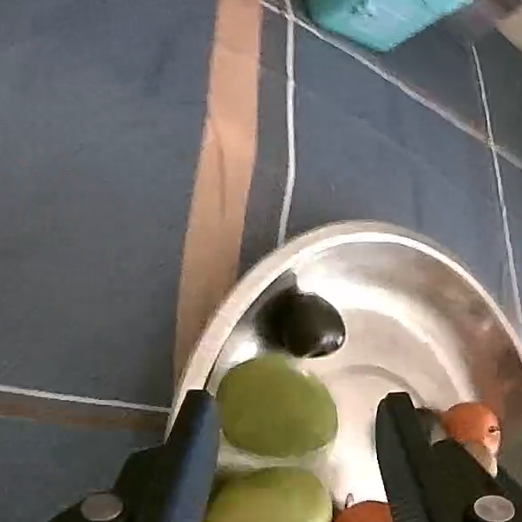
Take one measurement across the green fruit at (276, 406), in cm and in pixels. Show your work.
Physical span: about 3.7 cm
Edge pixels: (267, 354), (285, 456)
Span in pixels = sqrt((285 - 267)^2 + (456 - 354)^2) = 104 px
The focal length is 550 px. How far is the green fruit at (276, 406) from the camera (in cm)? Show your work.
Distance from the camera = focal length * physical span / span in pixels = 550 * 3.7 / 104 = 19.6 cm
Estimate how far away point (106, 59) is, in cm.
21.1
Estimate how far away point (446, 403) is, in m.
0.285
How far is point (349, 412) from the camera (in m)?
0.245
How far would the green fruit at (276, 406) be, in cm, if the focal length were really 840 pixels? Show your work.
Distance from the camera = focal length * physical span / span in pixels = 840 * 3.7 / 104 = 29.9 cm
